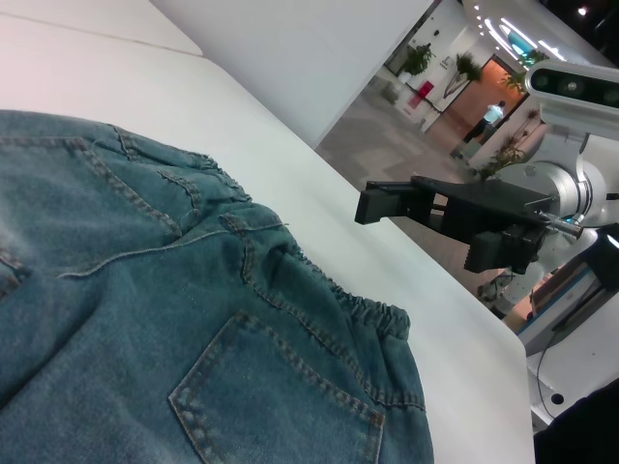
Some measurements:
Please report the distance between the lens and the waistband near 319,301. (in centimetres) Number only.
43.2
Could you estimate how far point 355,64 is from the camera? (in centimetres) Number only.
82.1
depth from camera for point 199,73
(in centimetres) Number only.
74.0
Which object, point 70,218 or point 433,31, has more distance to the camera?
point 433,31
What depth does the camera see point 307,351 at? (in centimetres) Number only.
38.8
